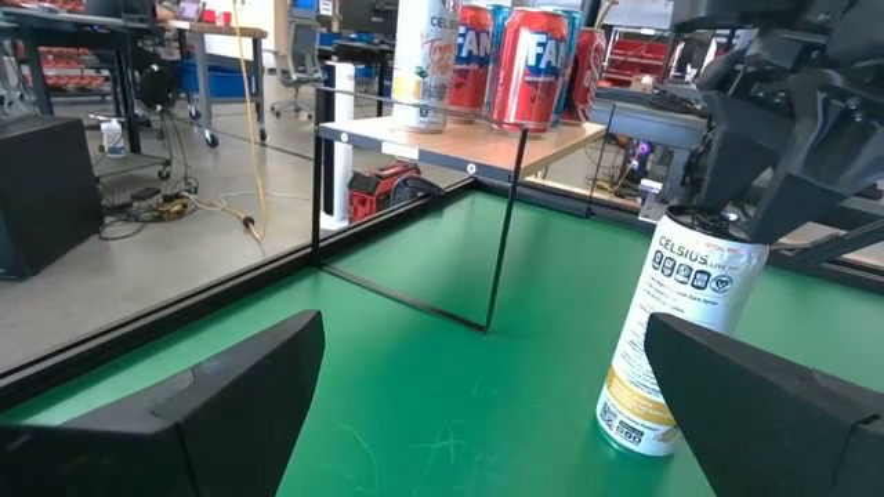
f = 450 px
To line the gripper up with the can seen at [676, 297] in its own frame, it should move 114 millimeters to the right and 49 millimeters down.
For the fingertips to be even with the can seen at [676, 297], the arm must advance 122 millimeters.
